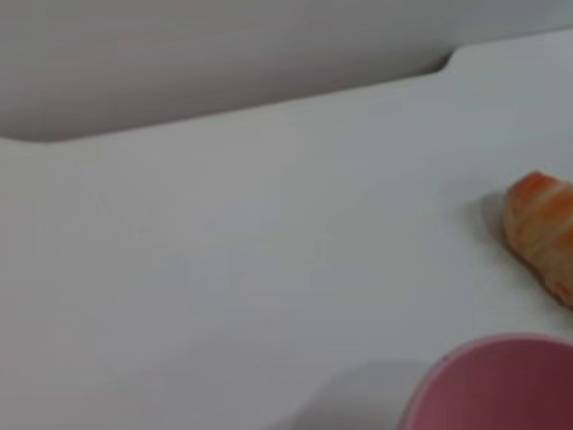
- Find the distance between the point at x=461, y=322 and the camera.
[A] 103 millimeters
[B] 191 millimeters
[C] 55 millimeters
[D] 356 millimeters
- [D] 356 millimeters
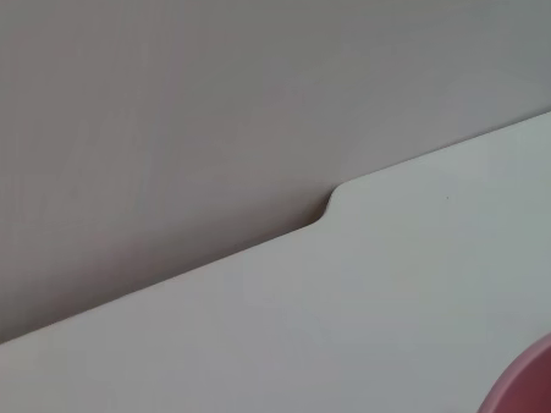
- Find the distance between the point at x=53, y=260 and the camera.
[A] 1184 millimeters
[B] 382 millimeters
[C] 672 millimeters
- [B] 382 millimeters
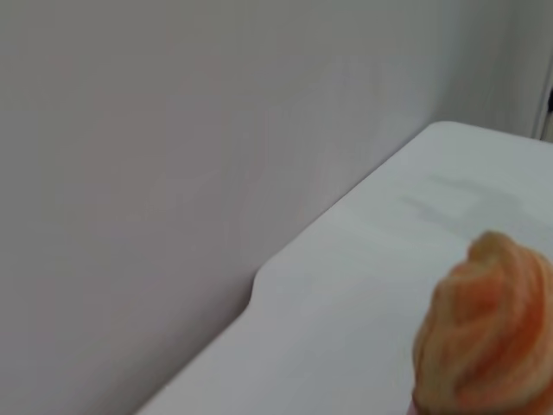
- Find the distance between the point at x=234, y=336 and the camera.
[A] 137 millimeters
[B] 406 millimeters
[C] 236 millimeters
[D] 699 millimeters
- [B] 406 millimeters
